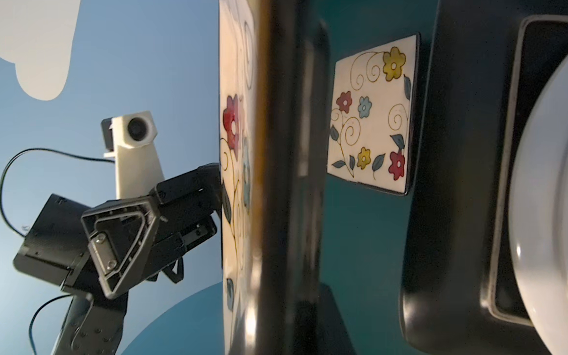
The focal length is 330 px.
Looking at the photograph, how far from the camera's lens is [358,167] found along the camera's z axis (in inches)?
21.71

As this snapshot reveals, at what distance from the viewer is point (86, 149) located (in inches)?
26.89

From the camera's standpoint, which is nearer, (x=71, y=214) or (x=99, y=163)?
(x=71, y=214)

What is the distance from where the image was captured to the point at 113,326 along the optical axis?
0.370m

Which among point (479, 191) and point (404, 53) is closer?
point (479, 191)

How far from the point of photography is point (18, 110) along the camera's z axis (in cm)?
62.4

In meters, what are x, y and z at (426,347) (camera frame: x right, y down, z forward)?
(0.075, 0.082, 0.192)

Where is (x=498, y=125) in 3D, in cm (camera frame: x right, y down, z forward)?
(10.3, -2.4, 15.7)

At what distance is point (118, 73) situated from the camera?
67.6 centimetres

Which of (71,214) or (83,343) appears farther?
(83,343)

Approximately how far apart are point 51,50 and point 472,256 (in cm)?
77.2

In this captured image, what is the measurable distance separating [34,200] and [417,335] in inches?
29.26

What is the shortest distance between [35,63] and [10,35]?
0.205 ft

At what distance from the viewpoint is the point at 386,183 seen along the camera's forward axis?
483 millimetres

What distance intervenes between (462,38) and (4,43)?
786mm

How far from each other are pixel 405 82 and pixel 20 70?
2.336ft

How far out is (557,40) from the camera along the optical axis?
14.8cm

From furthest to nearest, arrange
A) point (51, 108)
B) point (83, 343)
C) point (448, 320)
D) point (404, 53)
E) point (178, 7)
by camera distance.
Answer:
point (178, 7), point (51, 108), point (404, 53), point (83, 343), point (448, 320)

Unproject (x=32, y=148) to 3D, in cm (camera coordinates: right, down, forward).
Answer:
(-50.0, -5.6, 64.7)

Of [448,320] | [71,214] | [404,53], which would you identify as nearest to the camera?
[448,320]

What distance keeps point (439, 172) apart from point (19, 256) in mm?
372

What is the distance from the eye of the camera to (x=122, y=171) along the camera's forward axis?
0.297m

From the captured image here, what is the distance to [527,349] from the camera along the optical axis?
0.180 m
